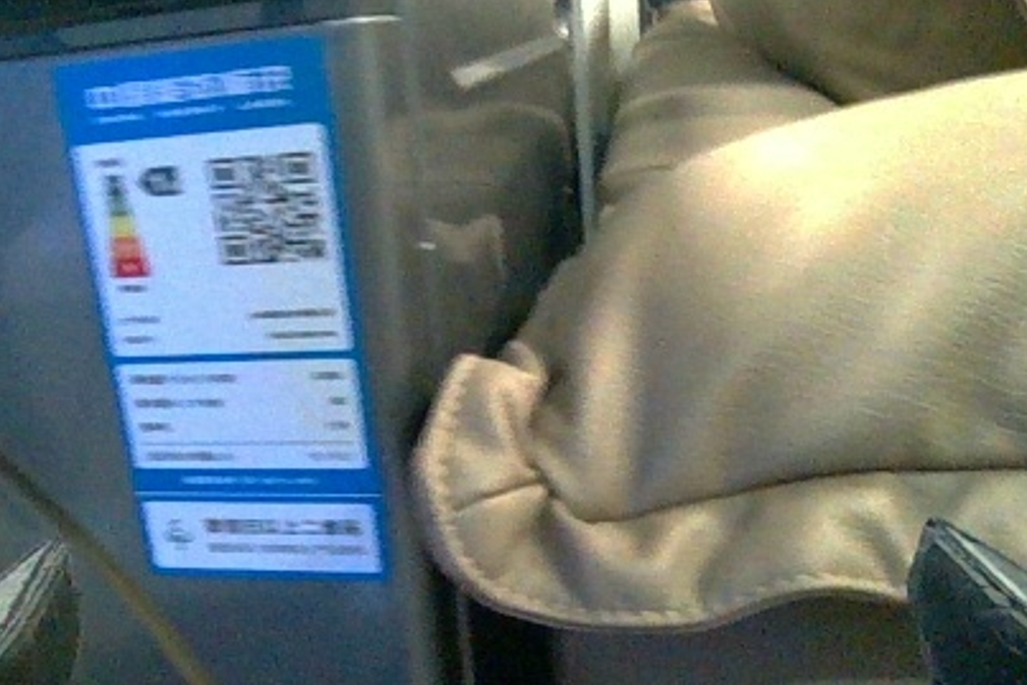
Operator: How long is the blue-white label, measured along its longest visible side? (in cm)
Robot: 13.2
